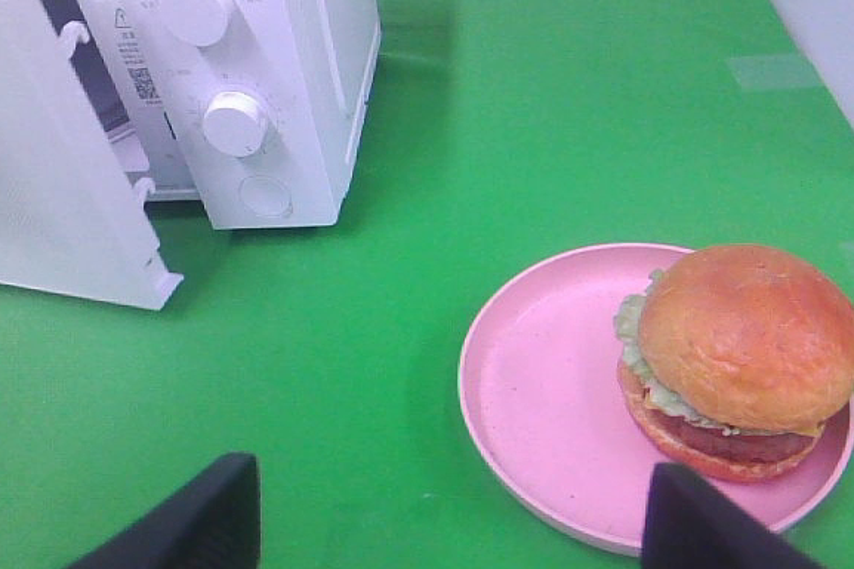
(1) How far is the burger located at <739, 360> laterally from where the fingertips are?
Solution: About 13.1 cm right.
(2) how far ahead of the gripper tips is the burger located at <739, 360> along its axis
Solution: Around 20.2 cm to go.
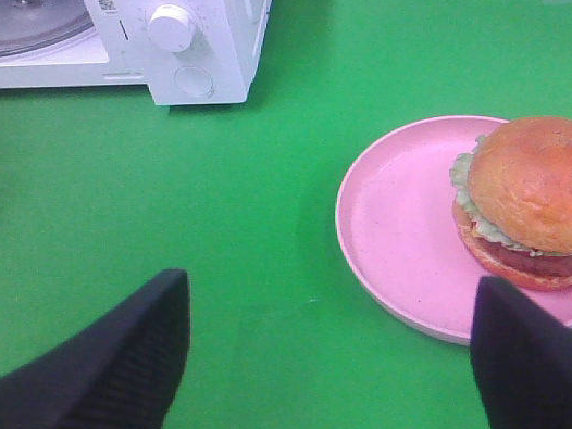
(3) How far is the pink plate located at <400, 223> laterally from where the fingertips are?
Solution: About 5.8 cm right.
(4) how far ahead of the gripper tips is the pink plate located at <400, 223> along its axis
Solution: Around 28.7 cm to go.
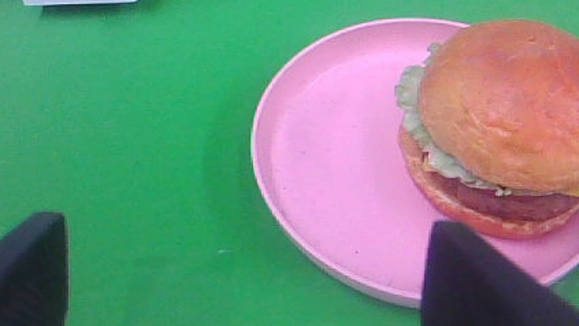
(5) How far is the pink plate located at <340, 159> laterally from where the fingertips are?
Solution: About 6.2 cm right.
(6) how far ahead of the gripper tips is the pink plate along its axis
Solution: Around 28.3 cm to go.
